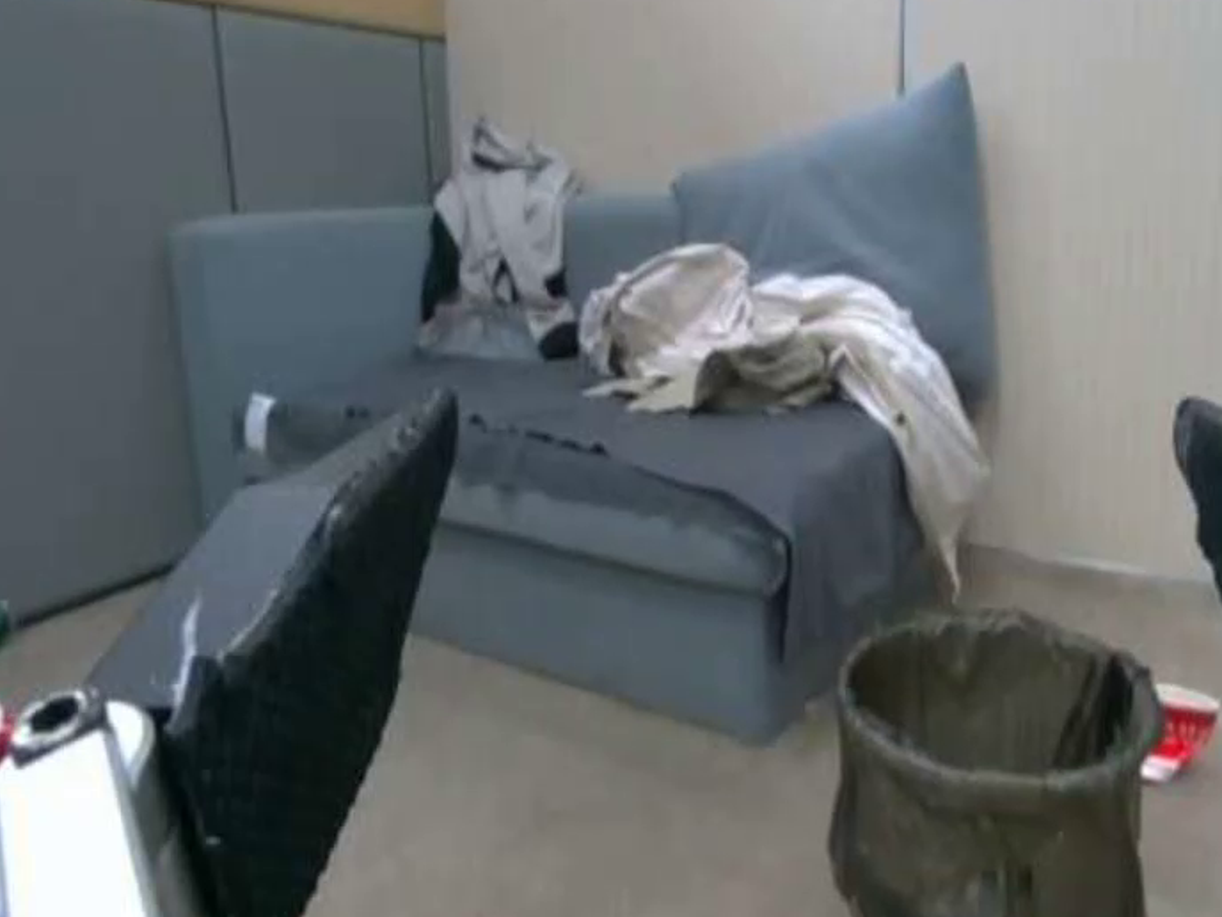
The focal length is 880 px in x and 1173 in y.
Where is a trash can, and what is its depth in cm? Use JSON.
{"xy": [999, 731], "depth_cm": 78.7}
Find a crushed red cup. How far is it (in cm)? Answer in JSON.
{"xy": [1189, 713], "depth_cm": 103.3}
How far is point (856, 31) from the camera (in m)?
1.736
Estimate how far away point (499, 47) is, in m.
2.211
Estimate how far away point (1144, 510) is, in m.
1.585
